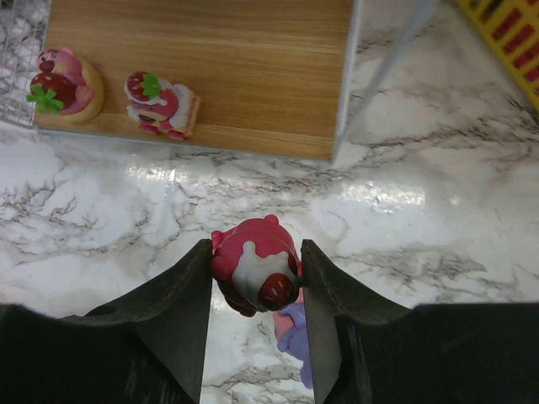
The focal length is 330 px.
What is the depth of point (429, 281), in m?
0.290
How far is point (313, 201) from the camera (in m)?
0.302
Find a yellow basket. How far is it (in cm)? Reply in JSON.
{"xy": [508, 23], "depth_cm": 24.9}
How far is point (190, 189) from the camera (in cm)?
31.4
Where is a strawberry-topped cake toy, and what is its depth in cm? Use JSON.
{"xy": [163, 107], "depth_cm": 25.7}
